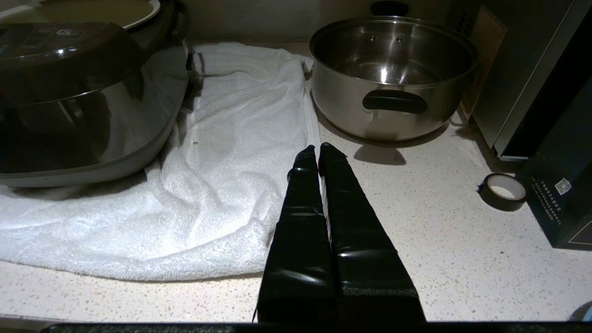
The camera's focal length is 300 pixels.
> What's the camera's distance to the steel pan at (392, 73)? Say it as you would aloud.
fifty-six centimetres
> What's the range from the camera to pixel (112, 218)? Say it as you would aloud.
thirty-seven centimetres
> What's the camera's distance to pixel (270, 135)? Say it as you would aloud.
forty-eight centimetres
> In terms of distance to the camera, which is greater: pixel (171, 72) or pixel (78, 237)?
pixel (171, 72)
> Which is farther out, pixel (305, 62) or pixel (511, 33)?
pixel (305, 62)
